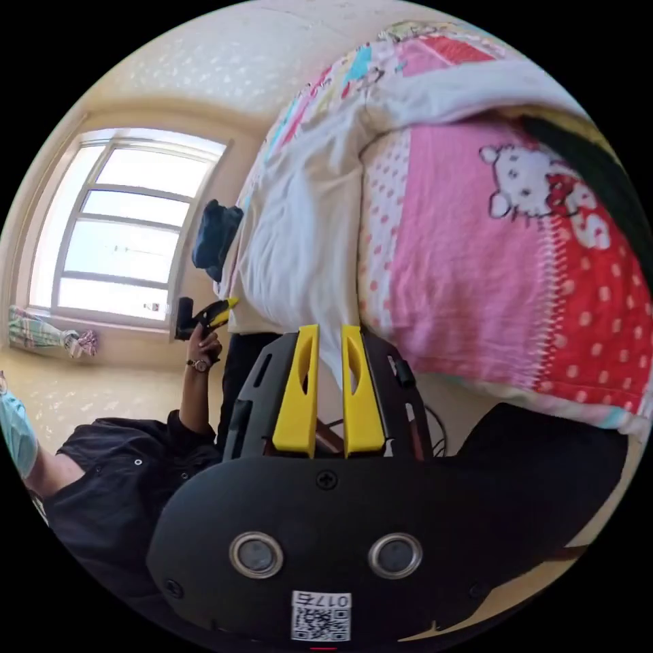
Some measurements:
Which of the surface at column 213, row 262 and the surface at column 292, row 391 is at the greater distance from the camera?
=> The surface at column 213, row 262
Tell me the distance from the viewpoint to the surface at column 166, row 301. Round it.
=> 119 centimeters
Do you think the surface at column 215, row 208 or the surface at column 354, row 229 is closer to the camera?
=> The surface at column 354, row 229
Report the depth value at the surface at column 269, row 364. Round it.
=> 9 centimeters
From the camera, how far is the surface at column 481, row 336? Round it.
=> 9 centimeters
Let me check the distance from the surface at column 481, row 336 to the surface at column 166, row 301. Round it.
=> 176 centimeters
